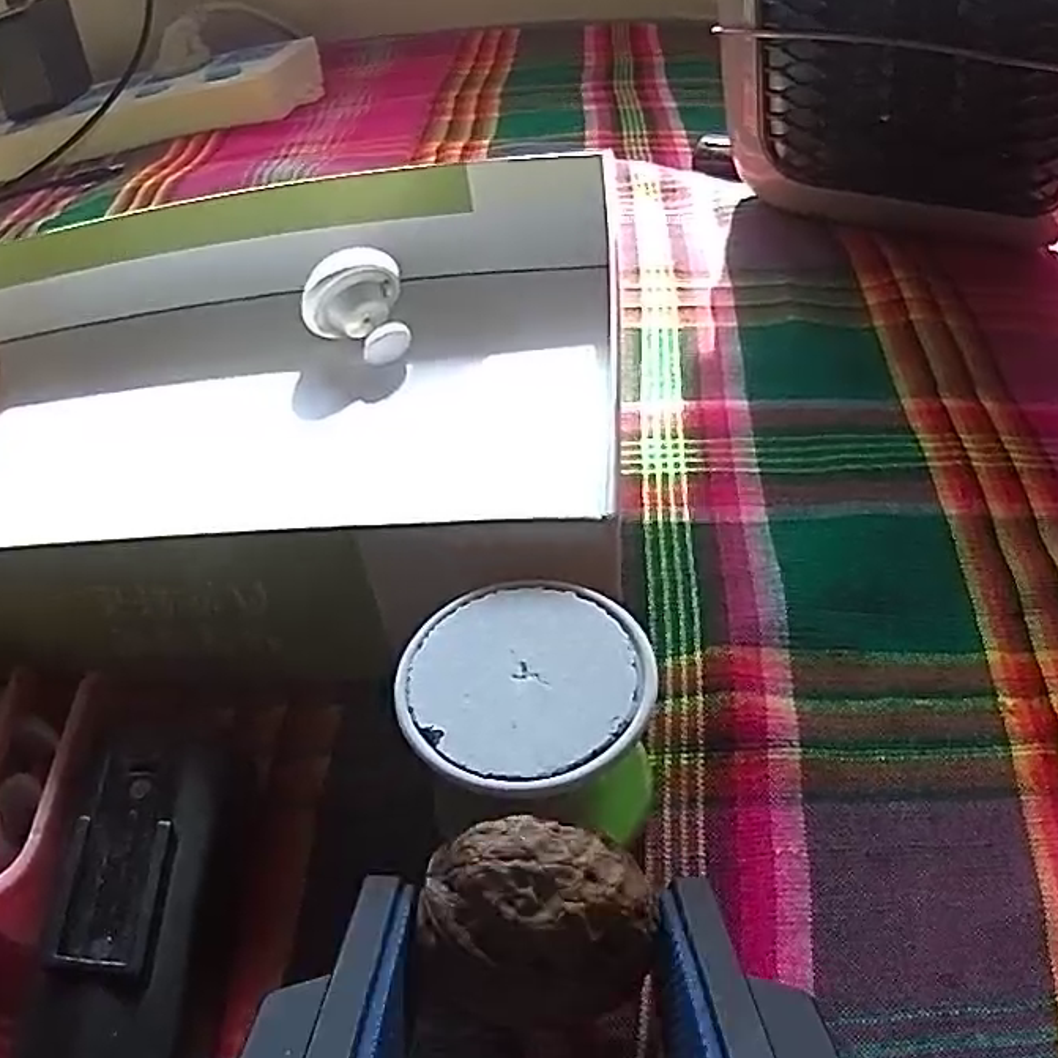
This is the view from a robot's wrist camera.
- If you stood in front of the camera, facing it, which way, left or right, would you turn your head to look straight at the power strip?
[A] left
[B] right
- [B] right
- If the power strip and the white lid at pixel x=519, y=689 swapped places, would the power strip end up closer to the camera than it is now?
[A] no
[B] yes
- [B] yes
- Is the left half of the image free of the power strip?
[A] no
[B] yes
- [A] no
